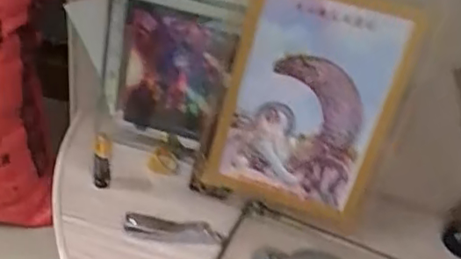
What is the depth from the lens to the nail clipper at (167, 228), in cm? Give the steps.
Edges: (122, 223), (224, 237)
Actual size parallel to the image plane ≈ 7.6 cm
Size in the image = √((224 − 122)² + (237 − 223)²) = 103 px
Focal length ≈ 600 px
Distance from the camera = focal length × actual size / size in the image = 600 × 7.6 / 103 = 44.3 cm
